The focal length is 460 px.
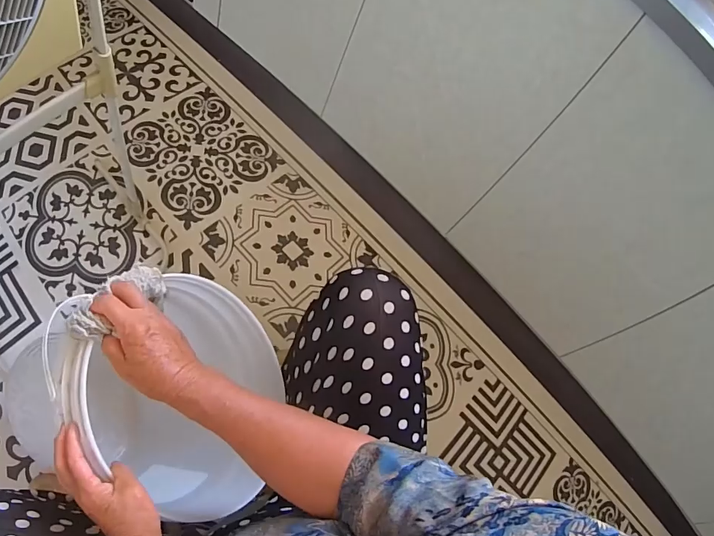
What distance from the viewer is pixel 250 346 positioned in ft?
2.02

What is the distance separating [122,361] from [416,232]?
32.14 inches

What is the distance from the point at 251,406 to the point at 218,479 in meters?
0.26

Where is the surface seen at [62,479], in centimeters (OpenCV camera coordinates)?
(-27.4, 21.3, 34.2)

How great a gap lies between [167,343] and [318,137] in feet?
2.73

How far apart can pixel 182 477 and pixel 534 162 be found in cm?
78.2

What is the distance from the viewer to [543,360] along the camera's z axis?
104.6 cm

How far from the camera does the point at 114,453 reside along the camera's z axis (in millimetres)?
677

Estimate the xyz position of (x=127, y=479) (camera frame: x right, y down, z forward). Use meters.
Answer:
(-0.208, 0.204, 0.360)

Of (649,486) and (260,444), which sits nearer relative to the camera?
(260,444)

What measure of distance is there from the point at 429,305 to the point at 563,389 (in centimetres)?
41.2

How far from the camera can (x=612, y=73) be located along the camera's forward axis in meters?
0.58

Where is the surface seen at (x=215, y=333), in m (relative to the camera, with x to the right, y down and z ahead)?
(-0.202, 0.095, 0.634)

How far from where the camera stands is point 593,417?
1019 millimetres

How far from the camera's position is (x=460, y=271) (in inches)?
42.58

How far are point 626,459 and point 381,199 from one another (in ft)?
3.16

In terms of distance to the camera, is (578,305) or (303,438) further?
(578,305)

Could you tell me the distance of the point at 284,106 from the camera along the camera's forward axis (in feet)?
3.71

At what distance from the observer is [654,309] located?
31.60 inches

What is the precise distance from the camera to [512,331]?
1.05 meters
